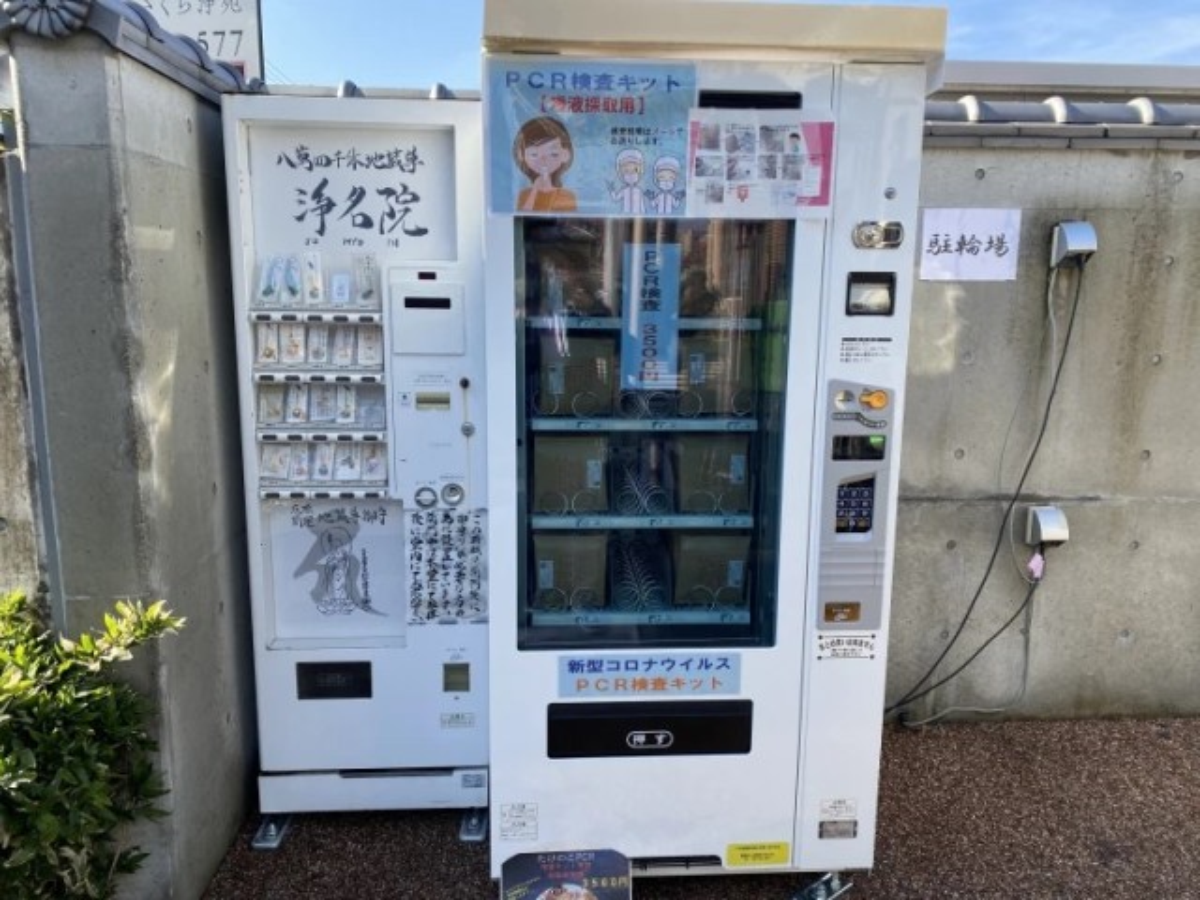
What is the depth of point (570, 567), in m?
2.482
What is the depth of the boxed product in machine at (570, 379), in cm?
240.4
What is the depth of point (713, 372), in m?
2.416
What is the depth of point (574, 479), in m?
2.438
